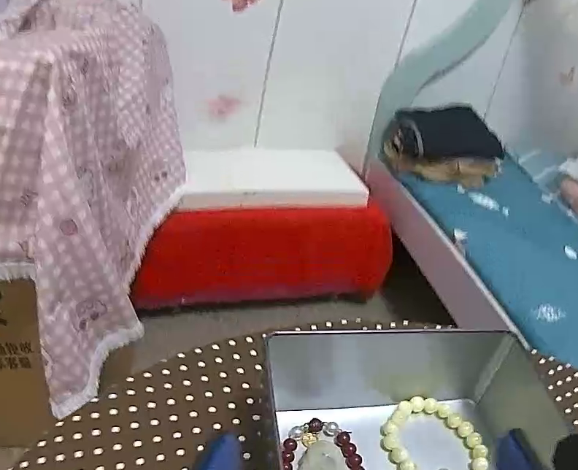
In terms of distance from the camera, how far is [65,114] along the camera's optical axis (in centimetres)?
56.1

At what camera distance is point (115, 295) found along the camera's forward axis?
69.1cm

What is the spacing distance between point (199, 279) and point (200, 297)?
6.1cm

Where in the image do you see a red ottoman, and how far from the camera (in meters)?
(260, 249), 1.226 meters

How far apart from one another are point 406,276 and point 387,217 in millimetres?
385

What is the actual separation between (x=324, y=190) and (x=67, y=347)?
809mm

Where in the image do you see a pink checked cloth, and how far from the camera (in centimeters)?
[4, 154], 51.7 centimeters

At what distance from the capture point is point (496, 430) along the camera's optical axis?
23.3 centimetres

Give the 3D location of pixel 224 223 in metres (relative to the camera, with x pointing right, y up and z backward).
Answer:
(-0.166, 0.032, -1.156)

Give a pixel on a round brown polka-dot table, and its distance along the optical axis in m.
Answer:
(136, 438), 0.228 m

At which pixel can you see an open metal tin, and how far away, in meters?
(384,358), 0.232 meters

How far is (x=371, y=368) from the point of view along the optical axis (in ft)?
0.772

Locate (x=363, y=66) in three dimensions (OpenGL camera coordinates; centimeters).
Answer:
(21.5, 54.9, -137.2)

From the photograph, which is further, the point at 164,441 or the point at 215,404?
the point at 215,404

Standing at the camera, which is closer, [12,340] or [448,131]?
[12,340]

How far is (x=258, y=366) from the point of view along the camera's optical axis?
28.3 cm

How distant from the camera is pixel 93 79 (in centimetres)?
65.7

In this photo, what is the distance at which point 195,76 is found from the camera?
128.4 cm

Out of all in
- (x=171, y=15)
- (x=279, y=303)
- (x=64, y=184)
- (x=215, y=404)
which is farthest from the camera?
(x=279, y=303)

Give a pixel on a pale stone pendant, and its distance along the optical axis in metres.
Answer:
(325, 464), 0.217 metres

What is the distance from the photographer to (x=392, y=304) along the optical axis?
146.3 cm

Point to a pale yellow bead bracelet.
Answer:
(435, 442)

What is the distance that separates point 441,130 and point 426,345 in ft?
3.871
